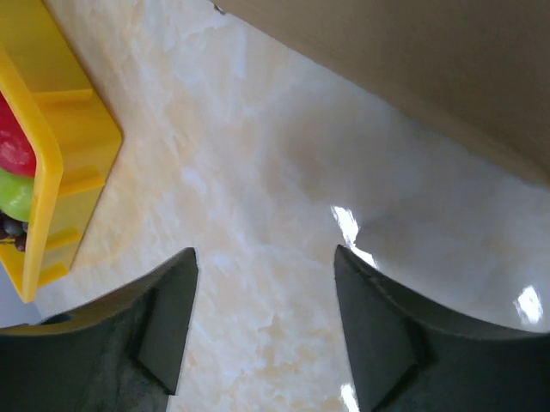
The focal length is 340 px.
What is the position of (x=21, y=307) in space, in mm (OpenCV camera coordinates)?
(-610, 239, 802)

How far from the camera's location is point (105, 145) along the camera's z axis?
0.246 meters

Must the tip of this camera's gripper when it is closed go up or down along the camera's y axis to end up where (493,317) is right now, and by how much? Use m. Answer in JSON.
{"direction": "down", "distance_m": 0.021}

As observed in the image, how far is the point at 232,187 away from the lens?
0.196 meters

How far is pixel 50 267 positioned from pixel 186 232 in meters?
0.270

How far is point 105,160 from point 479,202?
254 mm

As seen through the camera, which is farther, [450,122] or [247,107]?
[247,107]

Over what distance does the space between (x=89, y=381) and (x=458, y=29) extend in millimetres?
133

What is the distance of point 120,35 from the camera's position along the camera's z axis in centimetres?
21.8

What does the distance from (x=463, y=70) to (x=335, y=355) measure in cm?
15.3

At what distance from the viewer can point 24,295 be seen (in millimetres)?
435

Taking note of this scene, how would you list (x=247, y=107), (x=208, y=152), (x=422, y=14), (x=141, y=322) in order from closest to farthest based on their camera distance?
(x=141, y=322)
(x=422, y=14)
(x=247, y=107)
(x=208, y=152)

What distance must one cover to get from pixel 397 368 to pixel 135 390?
0.062 meters

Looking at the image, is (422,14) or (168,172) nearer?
(422,14)

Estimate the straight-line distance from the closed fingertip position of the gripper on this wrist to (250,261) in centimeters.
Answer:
6.2

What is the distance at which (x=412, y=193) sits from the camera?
13.0cm

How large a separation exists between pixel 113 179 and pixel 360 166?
23.4cm

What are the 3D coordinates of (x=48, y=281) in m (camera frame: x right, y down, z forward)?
(-0.306, 0.099, 0.450)

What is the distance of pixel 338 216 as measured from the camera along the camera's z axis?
15.6cm

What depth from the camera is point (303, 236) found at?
17.4 centimetres

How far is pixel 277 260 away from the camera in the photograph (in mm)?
192

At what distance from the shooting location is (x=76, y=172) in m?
0.246

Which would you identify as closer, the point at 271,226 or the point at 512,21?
the point at 512,21

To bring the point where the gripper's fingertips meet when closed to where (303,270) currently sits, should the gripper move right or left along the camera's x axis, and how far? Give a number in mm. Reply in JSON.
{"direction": "right", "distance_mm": 19}

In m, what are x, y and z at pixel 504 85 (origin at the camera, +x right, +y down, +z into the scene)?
(0.069, -0.037, 0.101)

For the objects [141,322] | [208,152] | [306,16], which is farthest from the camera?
[208,152]

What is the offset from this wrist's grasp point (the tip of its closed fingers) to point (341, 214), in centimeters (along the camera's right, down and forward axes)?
(3.4, -1.8, 0.6)
